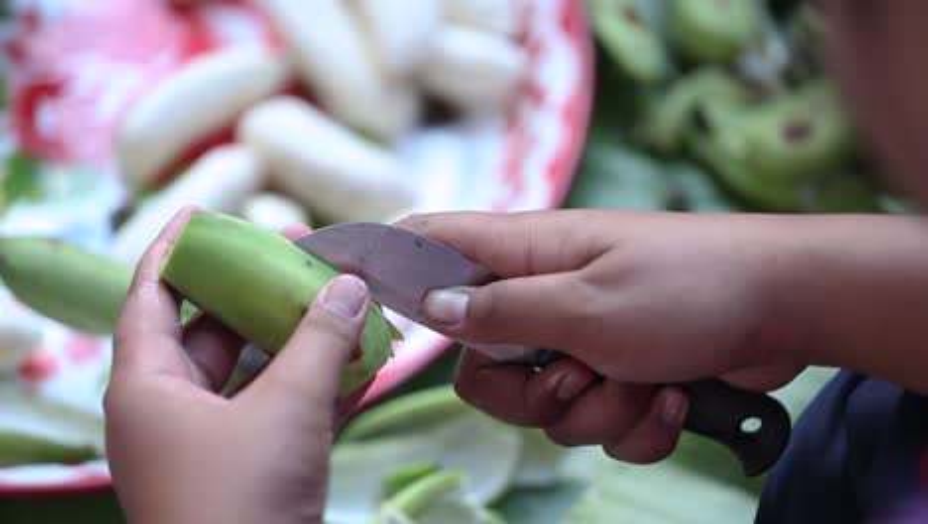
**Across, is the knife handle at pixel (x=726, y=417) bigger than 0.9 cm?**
yes

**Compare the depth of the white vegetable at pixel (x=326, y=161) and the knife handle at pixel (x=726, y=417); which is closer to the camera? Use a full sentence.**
Of the white vegetable at pixel (x=326, y=161) and the knife handle at pixel (x=726, y=417), nearest the camera position is the knife handle.

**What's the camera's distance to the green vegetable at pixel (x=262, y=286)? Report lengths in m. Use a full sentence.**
Measured from the camera, the green vegetable at pixel (x=262, y=286) is 0.696 m away.

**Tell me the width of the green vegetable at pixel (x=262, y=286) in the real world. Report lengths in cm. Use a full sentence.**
In reality, the green vegetable at pixel (x=262, y=286) is 3.7 cm wide.

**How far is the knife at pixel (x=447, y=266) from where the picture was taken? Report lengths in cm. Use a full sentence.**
The distance between the lens and the knife at pixel (x=447, y=266) is 72.3 cm.

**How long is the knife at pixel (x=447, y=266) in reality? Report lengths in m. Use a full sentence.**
The object referred to as the knife at pixel (x=447, y=266) is roughly 0.187 m long.

